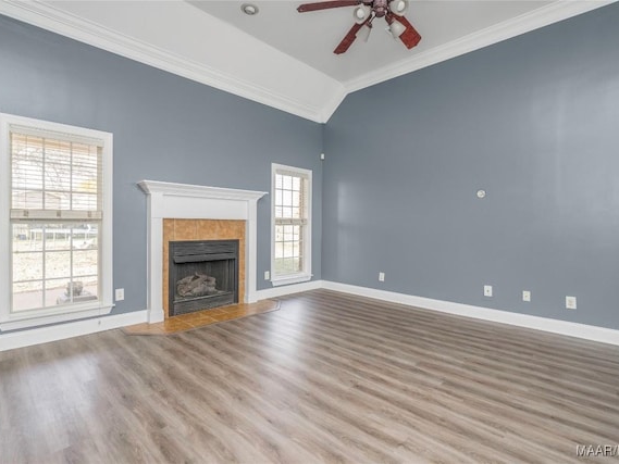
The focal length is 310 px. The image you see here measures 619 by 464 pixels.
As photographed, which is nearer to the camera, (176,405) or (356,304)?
(176,405)

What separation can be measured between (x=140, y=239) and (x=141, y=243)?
0.05m

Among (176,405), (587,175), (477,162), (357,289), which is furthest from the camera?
(357,289)

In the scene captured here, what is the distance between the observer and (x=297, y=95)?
524 centimetres

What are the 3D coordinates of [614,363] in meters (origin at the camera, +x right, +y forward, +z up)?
(2.62, 2.81, -1.14)

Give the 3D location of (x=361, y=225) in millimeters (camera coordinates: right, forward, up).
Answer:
(864, 5291, 108)

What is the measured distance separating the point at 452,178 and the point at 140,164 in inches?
157

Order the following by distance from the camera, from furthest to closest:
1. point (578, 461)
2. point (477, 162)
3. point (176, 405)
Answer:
point (477, 162) > point (176, 405) > point (578, 461)

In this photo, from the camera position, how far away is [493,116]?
13.2ft

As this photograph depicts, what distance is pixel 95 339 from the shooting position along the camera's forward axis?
309cm

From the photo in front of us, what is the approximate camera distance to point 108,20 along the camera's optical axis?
3196 millimetres

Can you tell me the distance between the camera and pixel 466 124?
423 cm

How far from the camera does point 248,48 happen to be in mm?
4183

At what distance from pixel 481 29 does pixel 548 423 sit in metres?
4.24

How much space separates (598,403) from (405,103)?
4070mm

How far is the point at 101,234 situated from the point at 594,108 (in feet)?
17.7

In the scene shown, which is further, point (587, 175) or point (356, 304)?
point (356, 304)

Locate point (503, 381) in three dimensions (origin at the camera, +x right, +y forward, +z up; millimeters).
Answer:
(1461, 2432, -1138)

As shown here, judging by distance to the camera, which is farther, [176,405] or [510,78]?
[510,78]

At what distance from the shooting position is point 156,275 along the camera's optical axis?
366 centimetres

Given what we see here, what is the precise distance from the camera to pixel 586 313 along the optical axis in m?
3.41

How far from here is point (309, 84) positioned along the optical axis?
518 centimetres

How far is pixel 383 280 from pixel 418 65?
3237mm
